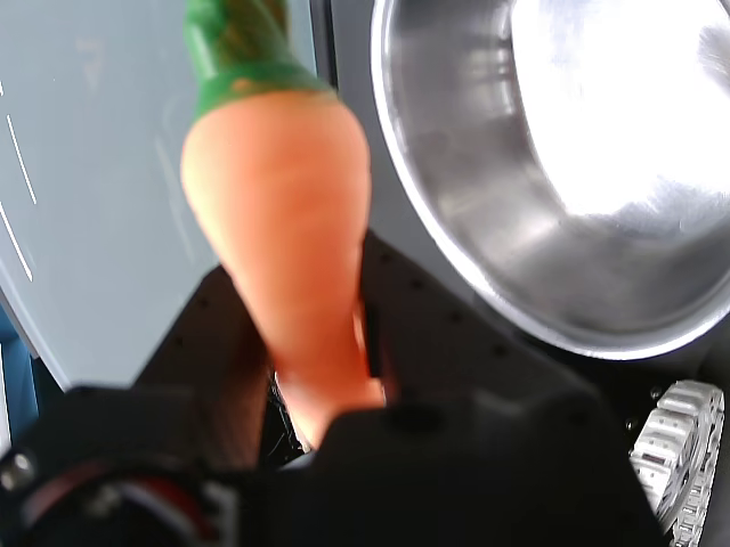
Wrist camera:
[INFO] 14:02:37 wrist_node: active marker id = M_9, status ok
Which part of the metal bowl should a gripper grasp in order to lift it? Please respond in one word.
Rim
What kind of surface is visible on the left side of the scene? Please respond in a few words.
A smooth, light grey surface
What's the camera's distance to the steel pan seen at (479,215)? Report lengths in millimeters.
275 mm
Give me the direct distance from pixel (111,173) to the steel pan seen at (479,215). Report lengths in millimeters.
309 mm
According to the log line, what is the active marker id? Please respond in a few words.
Marker id M_9
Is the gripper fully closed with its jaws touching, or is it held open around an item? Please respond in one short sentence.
The gripper is held partly open around an item.
